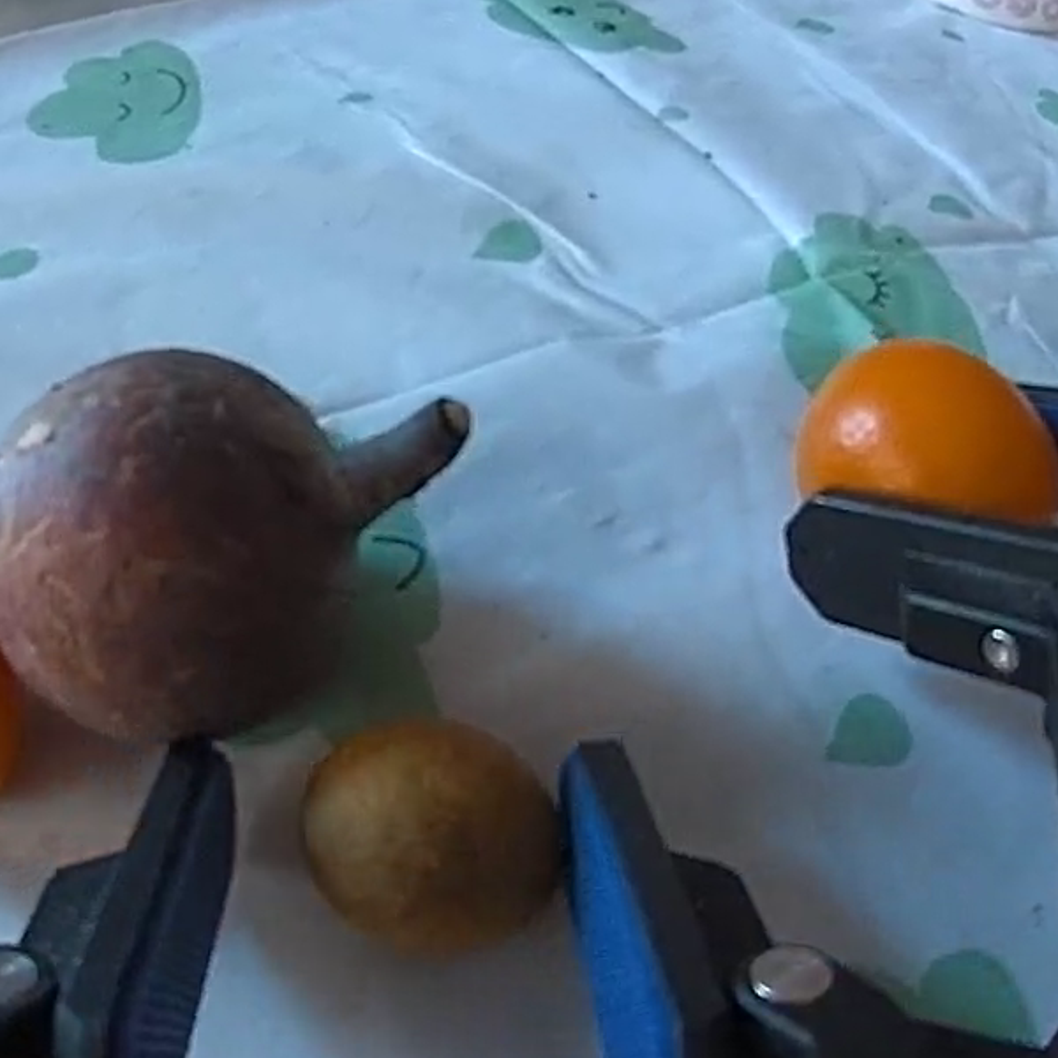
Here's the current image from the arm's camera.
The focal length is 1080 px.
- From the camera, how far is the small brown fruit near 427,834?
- Depth: 10.6 cm.
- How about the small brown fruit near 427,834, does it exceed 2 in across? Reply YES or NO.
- NO
